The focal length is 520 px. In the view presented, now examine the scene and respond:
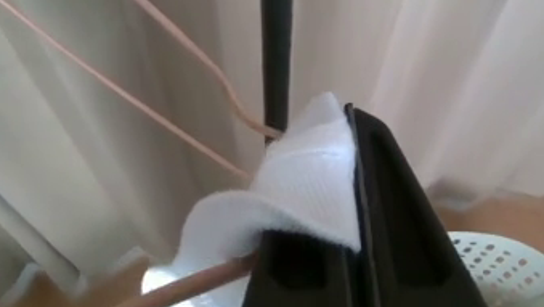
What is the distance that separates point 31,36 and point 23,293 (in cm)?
78.8

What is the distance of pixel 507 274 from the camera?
1066 millimetres

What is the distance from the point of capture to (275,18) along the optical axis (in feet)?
1.031

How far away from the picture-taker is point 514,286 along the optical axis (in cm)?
105.9

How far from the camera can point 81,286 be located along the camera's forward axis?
4.203ft

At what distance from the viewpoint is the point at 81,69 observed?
0.746m

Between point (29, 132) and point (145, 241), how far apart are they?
1.638 feet

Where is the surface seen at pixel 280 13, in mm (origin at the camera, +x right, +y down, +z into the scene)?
(5, -84, 310)

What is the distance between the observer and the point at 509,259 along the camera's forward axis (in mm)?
1054

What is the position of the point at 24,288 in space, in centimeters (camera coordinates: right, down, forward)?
(-58.1, 31.8, 124.3)

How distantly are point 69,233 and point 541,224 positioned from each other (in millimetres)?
1222

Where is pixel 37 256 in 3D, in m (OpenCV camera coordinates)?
(-0.497, 0.219, 1.123)

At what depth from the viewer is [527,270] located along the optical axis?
1.030 meters

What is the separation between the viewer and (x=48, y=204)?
3.355ft

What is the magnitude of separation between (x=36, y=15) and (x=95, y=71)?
10.4 centimetres

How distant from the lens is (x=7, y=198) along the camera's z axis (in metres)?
0.948
